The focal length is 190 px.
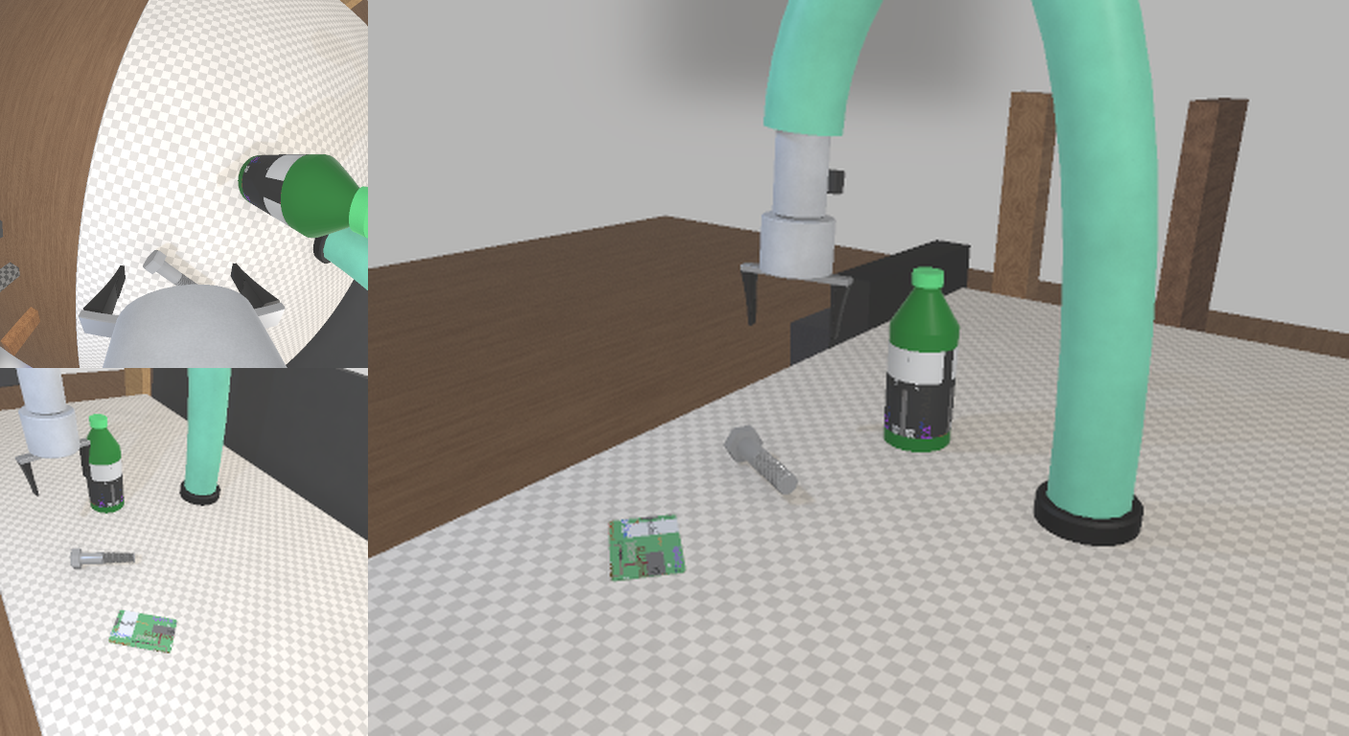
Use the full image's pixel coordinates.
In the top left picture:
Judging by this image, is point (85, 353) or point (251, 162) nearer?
point (251, 162)

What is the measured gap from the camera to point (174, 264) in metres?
0.251

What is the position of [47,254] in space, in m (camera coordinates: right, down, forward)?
(-1.107, 0.589, 1.159)

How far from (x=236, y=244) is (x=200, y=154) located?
0.446 feet

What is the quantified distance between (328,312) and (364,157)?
39.8 cm

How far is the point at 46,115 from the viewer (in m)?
1.021

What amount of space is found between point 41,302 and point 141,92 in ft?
7.109

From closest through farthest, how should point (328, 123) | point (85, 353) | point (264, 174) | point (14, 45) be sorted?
point (264, 174), point (328, 123), point (85, 353), point (14, 45)

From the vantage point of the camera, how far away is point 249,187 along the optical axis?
0.202 metres

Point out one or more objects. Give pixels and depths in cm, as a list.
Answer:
- bottle [311, 194]: 10.9 cm
- bolt [165, 269]: 22.5 cm

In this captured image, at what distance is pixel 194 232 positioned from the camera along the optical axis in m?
0.246

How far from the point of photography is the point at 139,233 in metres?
0.241

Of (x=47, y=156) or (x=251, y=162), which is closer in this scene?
(x=251, y=162)

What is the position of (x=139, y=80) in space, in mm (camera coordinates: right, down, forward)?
(-56, -138, 214)

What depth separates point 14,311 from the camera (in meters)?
1.232

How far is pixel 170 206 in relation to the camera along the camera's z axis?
23.9 centimetres

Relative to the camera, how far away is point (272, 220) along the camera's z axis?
253 mm

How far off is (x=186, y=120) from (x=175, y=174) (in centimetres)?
7.1
